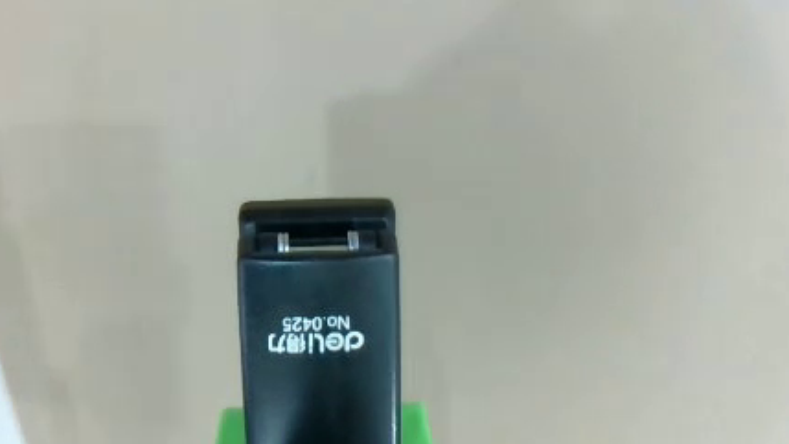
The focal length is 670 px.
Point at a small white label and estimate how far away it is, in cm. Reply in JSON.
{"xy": [320, 334], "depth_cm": 10.9}
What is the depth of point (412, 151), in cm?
20.7
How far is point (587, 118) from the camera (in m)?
0.198
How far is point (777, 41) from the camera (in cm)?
17.9
